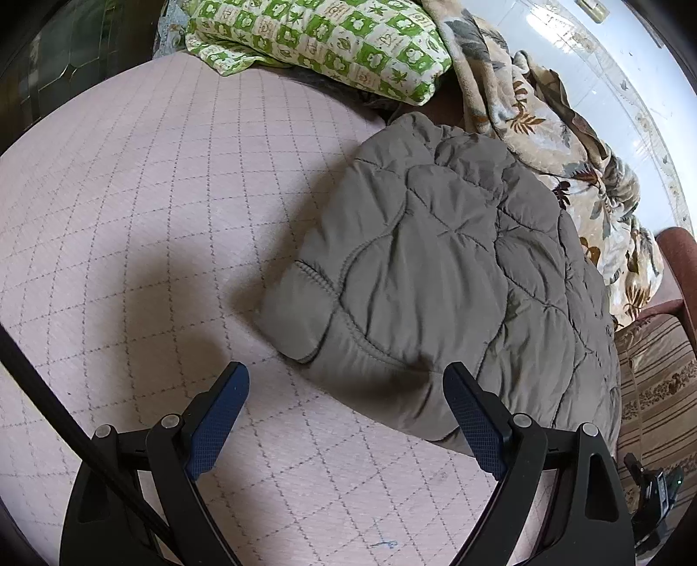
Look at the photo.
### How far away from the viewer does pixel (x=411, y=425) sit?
13.6 cm

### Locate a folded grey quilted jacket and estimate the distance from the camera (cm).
(x=440, y=278), 14.1 cm

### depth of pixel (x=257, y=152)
25.0 cm

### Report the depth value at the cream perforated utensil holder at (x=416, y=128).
I don't see a cream perforated utensil holder.

